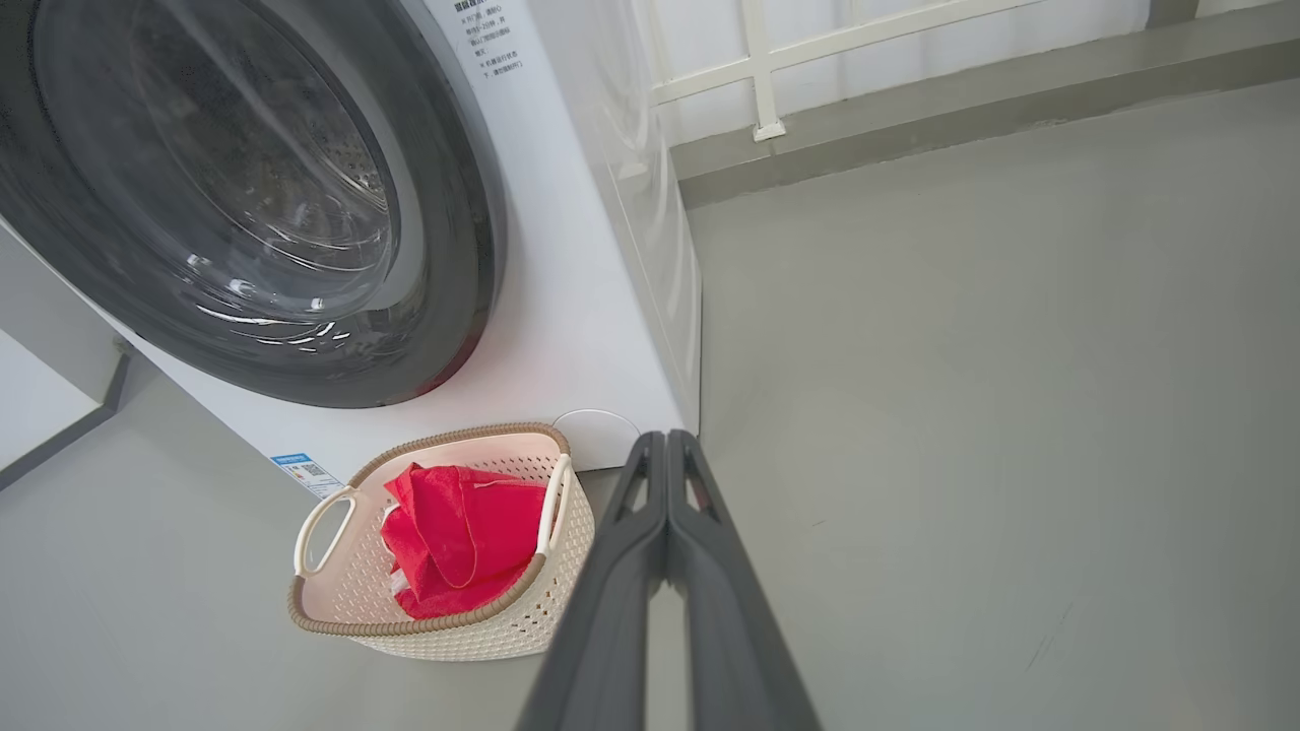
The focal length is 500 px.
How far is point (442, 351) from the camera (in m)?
0.490
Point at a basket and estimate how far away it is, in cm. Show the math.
Pixel: (340, 595)
Edge pixels: (441, 436), (441, 660)
Size in pixels = 660 − 436 = 224 px
Physical size ≈ 25.7 cm
Distance = focal length × physical size ÷ size in pixels = 500 × 25.7 ÷ 224 = 57.4 cm
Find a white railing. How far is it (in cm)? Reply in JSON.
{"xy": [815, 47], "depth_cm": 110.9}
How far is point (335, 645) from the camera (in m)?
0.630
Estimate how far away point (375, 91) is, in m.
0.340
